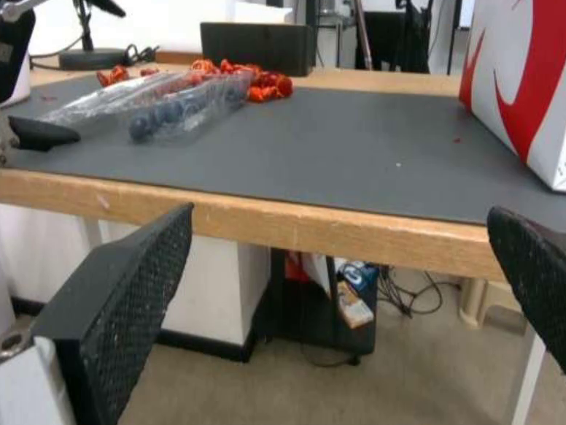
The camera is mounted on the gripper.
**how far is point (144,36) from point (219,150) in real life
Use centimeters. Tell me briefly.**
That's roughly 75 centimeters.

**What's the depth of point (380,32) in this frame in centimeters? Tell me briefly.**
Roughly 260 centimeters.

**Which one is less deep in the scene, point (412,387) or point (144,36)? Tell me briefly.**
Point (144,36) is closest.

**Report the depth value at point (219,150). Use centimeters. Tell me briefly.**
Close to 35 centimeters.

